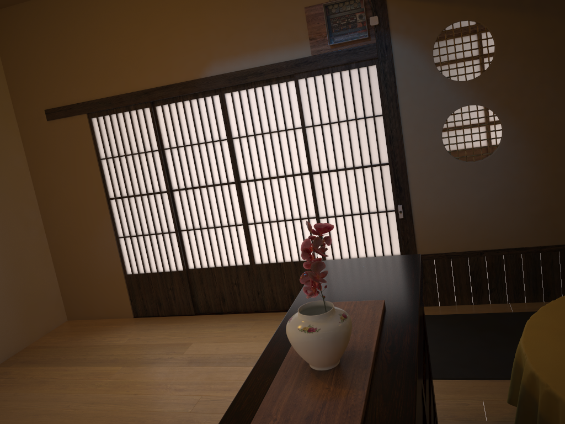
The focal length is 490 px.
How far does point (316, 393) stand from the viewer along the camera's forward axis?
1.27 m

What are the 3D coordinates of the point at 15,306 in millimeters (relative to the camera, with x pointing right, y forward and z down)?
(-2433, 4452, 985)

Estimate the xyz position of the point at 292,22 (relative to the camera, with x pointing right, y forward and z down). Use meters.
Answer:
(0.08, 3.79, -1.36)

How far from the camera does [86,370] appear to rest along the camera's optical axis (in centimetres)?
384

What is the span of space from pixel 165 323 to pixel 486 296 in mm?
2795

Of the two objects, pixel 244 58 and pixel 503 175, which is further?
pixel 244 58

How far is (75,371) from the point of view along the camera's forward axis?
12.7 feet

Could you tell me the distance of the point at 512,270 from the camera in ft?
12.2

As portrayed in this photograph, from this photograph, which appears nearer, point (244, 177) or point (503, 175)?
point (503, 175)

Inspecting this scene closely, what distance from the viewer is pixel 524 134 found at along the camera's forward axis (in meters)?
3.50

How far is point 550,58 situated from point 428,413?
2.59m

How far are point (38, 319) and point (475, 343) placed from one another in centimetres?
390

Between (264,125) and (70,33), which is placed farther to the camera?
(264,125)

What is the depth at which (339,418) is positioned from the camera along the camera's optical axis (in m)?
1.15

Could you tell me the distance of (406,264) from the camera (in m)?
2.17

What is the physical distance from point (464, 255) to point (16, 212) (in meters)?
3.99

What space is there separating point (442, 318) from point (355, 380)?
2641mm

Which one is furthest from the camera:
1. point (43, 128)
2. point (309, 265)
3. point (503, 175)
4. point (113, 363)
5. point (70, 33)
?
point (43, 128)

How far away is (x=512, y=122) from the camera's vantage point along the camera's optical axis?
3507 millimetres

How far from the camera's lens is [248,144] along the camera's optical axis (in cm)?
415

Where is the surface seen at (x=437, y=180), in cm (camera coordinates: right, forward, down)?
(118, 374, -13)

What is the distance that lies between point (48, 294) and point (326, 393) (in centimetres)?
435

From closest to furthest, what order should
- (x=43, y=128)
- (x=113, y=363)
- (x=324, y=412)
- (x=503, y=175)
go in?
1. (x=324, y=412)
2. (x=503, y=175)
3. (x=113, y=363)
4. (x=43, y=128)
